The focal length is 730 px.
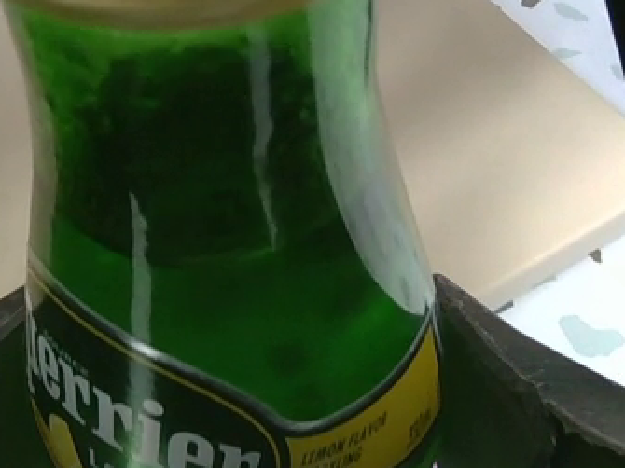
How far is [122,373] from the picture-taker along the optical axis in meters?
0.088

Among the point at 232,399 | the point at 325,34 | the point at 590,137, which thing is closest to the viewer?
the point at 325,34

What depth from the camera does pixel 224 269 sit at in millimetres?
81

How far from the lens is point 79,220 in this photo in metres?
0.080

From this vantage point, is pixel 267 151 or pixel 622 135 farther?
pixel 622 135

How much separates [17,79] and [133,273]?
20.6cm

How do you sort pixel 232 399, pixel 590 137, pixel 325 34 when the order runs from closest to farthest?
pixel 325 34 → pixel 232 399 → pixel 590 137

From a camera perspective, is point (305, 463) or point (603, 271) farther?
point (603, 271)

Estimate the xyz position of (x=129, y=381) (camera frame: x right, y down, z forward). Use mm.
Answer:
(-22, 18, 88)

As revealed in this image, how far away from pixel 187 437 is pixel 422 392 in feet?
0.116

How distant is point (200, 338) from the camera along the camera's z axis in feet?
0.276

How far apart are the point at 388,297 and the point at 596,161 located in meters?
0.196

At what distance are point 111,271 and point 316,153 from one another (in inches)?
1.06

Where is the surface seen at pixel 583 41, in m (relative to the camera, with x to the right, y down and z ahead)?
(0.127, -0.090, 0.339)

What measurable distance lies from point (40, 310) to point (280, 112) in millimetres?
46

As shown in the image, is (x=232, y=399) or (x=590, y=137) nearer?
(x=232, y=399)

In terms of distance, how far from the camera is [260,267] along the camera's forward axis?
0.082 metres

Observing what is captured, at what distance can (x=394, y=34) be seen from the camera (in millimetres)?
290

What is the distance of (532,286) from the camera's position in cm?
25.4

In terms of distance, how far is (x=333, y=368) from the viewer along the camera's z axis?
9.2 cm

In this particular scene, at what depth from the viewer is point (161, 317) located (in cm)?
8.3

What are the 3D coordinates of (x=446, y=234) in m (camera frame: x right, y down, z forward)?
(0.044, 0.000, 0.241)

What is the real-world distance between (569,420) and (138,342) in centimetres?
4.8
